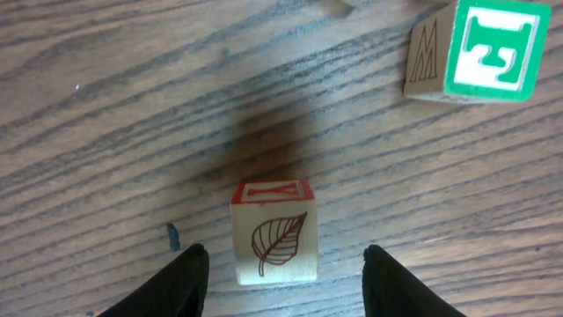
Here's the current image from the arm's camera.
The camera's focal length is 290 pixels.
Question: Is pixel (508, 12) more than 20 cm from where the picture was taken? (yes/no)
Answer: No.

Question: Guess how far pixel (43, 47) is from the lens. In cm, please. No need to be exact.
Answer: 11 cm.

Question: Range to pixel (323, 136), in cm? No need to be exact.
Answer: 12 cm.

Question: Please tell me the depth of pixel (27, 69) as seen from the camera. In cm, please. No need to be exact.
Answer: 12 cm.

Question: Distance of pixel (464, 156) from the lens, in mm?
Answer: 125 mm.

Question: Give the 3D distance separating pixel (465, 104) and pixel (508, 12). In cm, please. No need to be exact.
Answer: 4 cm.

